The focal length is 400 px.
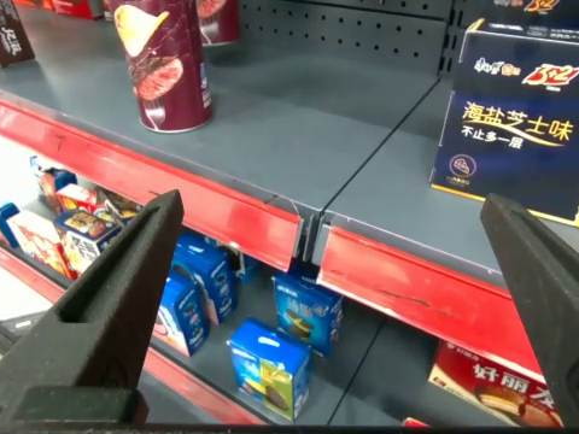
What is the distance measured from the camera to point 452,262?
0.237 meters

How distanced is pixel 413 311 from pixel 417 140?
166mm

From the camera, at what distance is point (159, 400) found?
2.206ft

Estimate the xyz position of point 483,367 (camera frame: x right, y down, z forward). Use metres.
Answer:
(0.264, 0.205, 0.523)

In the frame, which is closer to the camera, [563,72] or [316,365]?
[563,72]

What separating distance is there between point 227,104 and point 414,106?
0.192m

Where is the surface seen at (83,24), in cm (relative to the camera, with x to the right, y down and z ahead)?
(-32.6, -30.6, 63.7)

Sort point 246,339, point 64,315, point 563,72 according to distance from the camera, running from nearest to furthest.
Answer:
point 64,315 → point 563,72 → point 246,339

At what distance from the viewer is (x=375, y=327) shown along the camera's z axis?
2.197 ft

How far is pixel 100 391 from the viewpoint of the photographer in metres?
0.064

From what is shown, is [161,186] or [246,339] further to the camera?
[246,339]

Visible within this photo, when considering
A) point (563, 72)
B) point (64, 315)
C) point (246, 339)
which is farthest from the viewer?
point (246, 339)

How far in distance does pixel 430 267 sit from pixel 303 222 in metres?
0.092

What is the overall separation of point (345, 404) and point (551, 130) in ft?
1.616

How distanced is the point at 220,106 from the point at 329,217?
0.649 feet

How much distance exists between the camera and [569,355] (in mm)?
80

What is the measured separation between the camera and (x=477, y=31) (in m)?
0.222

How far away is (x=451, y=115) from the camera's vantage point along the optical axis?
257 millimetres

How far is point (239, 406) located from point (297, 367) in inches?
6.12

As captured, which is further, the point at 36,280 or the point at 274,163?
the point at 36,280

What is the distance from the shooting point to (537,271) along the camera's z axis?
9.1cm

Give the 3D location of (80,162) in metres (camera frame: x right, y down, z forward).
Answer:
(-0.200, -0.053, 0.386)

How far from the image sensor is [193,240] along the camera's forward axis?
666mm
